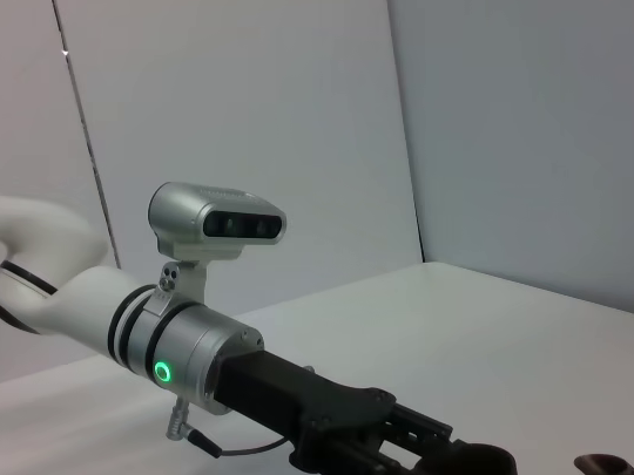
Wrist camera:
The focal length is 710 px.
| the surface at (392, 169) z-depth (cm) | 95.3 |
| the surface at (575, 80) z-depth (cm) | 67.5 |
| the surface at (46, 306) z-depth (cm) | 48.6 |
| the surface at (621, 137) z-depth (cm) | 64.6 |
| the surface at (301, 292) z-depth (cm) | 92.1 |
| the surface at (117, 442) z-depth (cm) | 58.6 |
